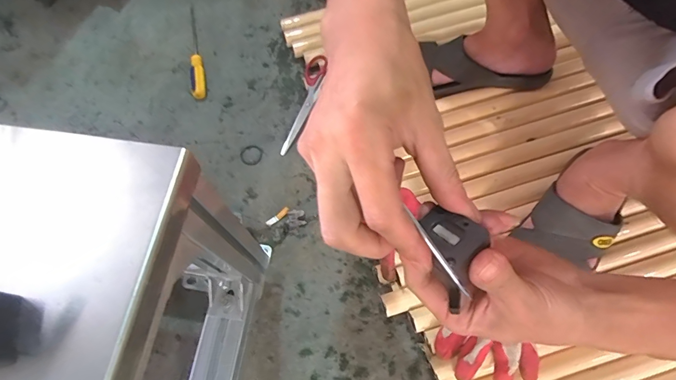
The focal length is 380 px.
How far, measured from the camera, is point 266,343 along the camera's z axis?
1.673 ft

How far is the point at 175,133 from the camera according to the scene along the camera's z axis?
656 mm

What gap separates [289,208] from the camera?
1.869ft

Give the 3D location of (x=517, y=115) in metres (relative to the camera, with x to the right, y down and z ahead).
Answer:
(0.268, -0.111, 0.572)

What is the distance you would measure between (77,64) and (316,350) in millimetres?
657

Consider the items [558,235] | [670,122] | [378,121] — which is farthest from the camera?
[558,235]

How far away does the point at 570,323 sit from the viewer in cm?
23.8

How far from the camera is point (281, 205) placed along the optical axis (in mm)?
584

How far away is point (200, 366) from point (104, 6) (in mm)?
724

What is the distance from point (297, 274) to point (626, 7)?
0.472 m

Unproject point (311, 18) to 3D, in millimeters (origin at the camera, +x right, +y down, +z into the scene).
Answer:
(-47, -307, 684)

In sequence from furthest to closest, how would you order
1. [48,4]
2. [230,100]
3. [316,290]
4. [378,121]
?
[48,4]
[230,100]
[316,290]
[378,121]

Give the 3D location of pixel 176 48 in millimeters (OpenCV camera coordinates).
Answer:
(-299, -260, 706)

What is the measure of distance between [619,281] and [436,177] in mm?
166

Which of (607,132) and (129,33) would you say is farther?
(129,33)

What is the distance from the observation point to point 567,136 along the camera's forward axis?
561 mm

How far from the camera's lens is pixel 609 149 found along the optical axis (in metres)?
0.434

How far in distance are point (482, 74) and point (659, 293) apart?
1.294 ft

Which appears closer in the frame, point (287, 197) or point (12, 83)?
point (287, 197)

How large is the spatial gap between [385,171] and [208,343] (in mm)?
295

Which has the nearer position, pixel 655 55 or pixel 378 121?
pixel 378 121

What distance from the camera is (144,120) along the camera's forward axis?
662mm

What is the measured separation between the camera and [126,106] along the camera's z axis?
0.670 metres
